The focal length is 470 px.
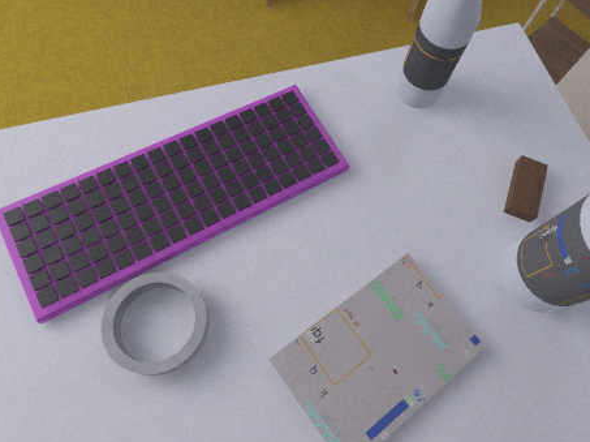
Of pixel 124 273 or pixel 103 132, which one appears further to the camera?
pixel 103 132

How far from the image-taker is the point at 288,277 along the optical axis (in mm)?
516

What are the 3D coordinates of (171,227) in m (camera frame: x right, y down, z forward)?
(-0.130, 0.007, 0.516)

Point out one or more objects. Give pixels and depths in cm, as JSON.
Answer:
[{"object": "book", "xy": [377, 360], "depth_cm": 47.6}, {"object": "keyboard", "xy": [164, 200], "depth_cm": 52.3}, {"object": "block", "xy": [525, 189], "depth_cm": 54.4}]

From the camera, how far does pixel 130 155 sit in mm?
543

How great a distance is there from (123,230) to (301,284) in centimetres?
19.5

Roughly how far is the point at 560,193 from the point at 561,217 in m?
0.171

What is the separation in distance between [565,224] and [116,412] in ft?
1.480

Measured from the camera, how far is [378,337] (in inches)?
19.04

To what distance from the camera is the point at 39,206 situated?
51.5 centimetres

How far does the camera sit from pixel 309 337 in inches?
18.96

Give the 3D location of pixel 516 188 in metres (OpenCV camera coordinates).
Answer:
(0.267, -0.039, 0.544)

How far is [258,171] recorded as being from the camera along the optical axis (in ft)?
1.769

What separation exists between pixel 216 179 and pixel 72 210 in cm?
15.0

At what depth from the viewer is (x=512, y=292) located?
51.0 centimetres

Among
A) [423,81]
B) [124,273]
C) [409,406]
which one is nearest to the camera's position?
[409,406]

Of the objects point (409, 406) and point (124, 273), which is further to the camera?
point (124, 273)

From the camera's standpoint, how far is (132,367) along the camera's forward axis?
0.457 meters
